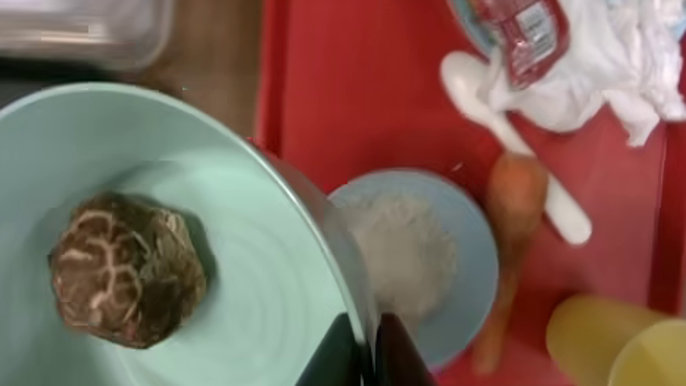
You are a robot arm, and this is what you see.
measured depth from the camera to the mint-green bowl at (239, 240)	0.139 meters.
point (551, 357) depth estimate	0.333 meters.
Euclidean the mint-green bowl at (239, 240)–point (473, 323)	0.190 meters.
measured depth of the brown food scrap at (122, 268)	0.127 meters.
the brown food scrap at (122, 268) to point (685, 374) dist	0.289 meters.
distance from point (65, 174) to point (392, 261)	0.210 meters.
